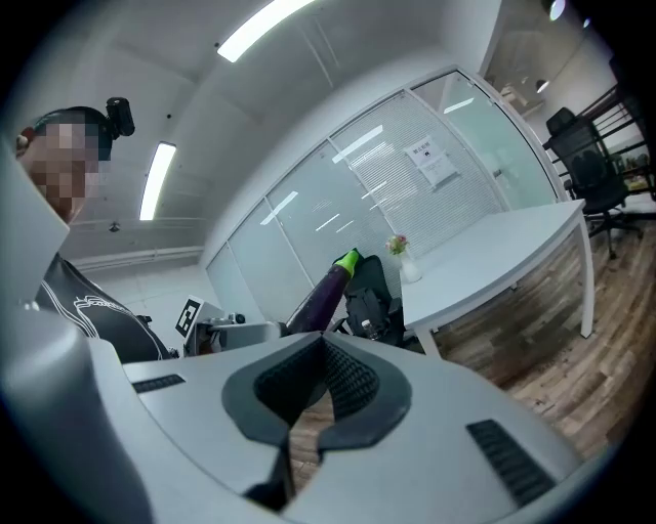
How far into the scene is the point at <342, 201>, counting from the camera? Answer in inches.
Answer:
around 63.4 in
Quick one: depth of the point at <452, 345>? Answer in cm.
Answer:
around 109.0 cm
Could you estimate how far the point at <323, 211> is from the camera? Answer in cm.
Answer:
around 171.1 cm
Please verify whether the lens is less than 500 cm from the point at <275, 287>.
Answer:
yes
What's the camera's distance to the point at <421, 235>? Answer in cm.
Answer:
around 135.8 cm
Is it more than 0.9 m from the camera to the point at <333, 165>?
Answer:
yes
